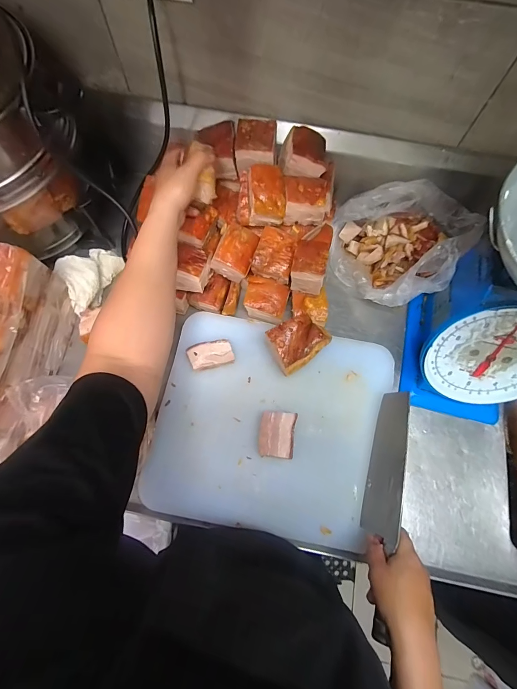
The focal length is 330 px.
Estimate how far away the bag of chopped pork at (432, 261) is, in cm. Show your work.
Edges: (332, 225), (484, 225)
Real size: about 29.3 cm
Size in pixels = 484 - 332 = 152 px
Distance from the camera = focal length * real size / size in pixels = 330 * 29.3 / 152 = 63.6 cm
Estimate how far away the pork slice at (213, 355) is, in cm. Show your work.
Edges: (188, 360), (232, 350)
Real size: about 8.1 cm
Size in pixels = sqrt((232 - 188)^2 + (360 - 350)^2) = 45 px
Distance from the camera = focal length * real size / size in pixels = 330 * 8.1 / 45 = 59.4 cm
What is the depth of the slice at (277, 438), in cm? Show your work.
Edges: (277, 411), (277, 458)
Real size: about 7.9 cm
Size in pixels = 458 - 411 = 47 px
Distance from the camera = focal length * real size / size in pixels = 330 * 7.9 / 47 = 55.5 cm
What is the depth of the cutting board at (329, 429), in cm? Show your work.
Edges: (159, 413), (371, 453)
Real size: about 36.9 cm
Size in pixels = sqrt((371 - 159)^2 + (453 - 413)^2) = 216 px
Distance from the camera = focal length * real size / size in pixels = 330 * 36.9 / 216 = 56.4 cm
